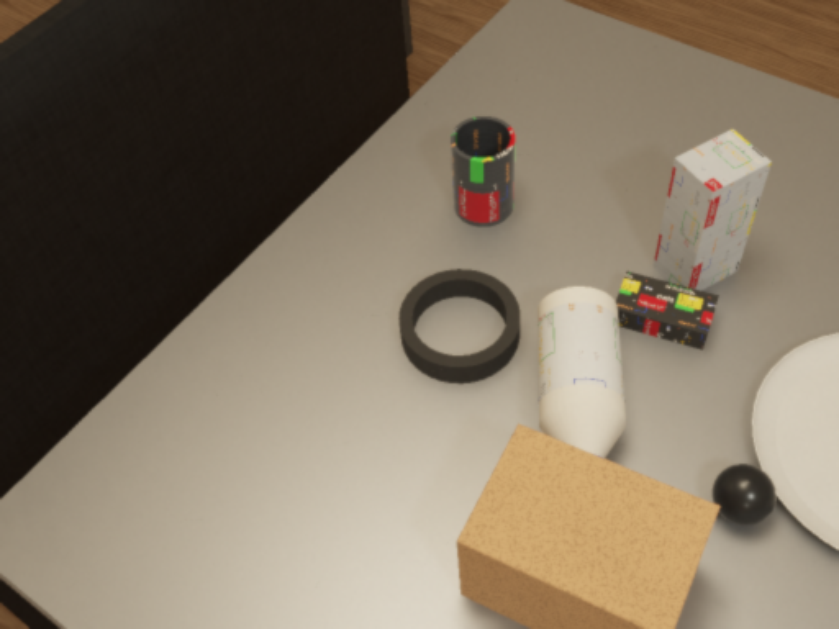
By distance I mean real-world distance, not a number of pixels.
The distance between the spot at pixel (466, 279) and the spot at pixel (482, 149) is 13 cm.
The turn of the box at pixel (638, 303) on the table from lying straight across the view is 23 deg.
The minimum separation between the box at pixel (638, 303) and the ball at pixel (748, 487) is 11 cm.
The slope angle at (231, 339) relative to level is 0 deg.
